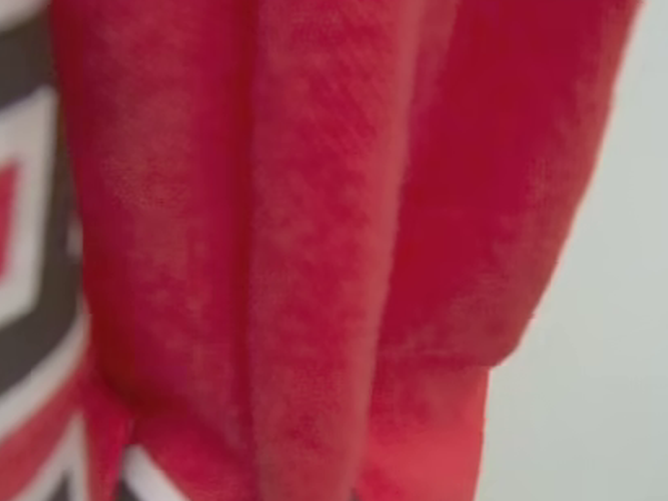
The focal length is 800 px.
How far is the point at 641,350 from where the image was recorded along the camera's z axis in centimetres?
60.1

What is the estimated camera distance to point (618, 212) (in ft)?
1.973

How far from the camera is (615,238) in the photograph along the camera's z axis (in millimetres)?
605

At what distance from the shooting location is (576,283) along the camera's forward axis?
62.7cm
